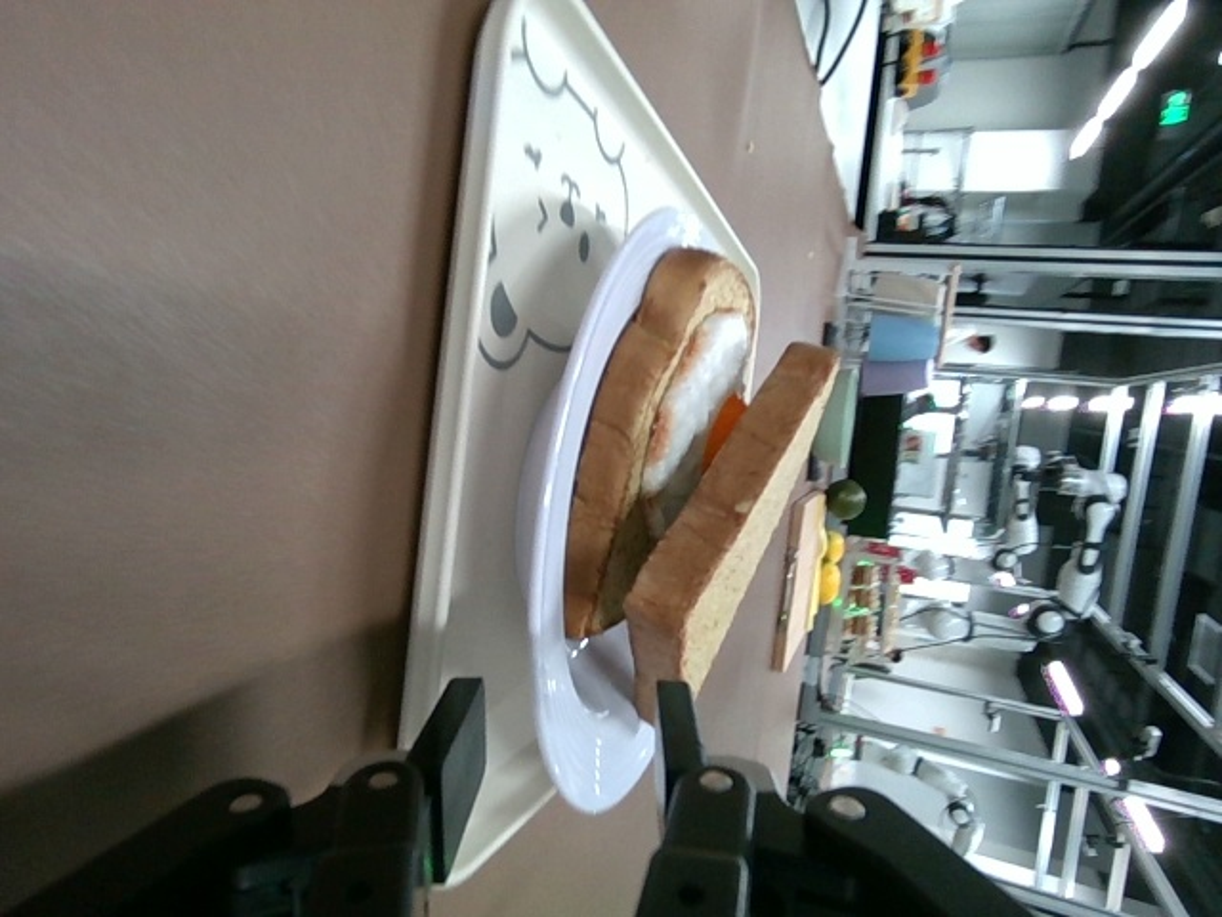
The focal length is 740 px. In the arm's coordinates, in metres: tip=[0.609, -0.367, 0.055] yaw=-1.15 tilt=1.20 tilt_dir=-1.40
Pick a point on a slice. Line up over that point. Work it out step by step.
Slice: pixel (684, 597)
Where the gripper would land: (353, 689)
Offset right in the image ≈ 0.063 m
Offset up in the image ≈ 0.007 m
Image right, in the arm's axes = (cos(yaw), sin(yaw)) = (cos(-1.15), sin(-1.15)) = (0.408, -0.913)
Image up, in the arm's axes = (-sin(yaw), cos(yaw)) = (0.913, 0.408)
Move = offset right × image right + offset up × image up = 0.063 × (0.408, -0.913) + 0.007 × (0.913, 0.408) = (0.032, -0.055) m
Goal = tip + move = (0.609, -0.367) + (0.032, -0.055) = (0.641, -0.422) m
Length of the move = √(0.032² + (-0.055)²) = 0.064 m
Lined up before the move (within 0.02 m)? 0.064 ≥ 0.02, so no
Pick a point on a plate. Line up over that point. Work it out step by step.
Plate: pixel (596, 744)
Where the gripper would land: (353, 689)
Offset right in the image ≈ 0.059 m
Offset up in the image ≈ -0.049 m
Image right, in the arm's axes = (cos(yaw), sin(yaw)) = (cos(-1.15), sin(-1.15)) = (0.408, -0.913)
Image up, in the arm's axes = (-sin(yaw), cos(yaw)) = (0.913, 0.408)
Move = offset right × image right + offset up × image up = 0.059 × (0.408, -0.913) + (-0.049) × (0.913, 0.408) = (-0.021, -0.074) m
Goal = tip + move = (0.609, -0.367) + (-0.021, -0.074) = (0.588, -0.441) m
Length of the move = √((-0.021)² + (-0.074)²) = 0.077 m
Lined up before the move (within 0.02 m)? 0.077 ≥ 0.02, so no
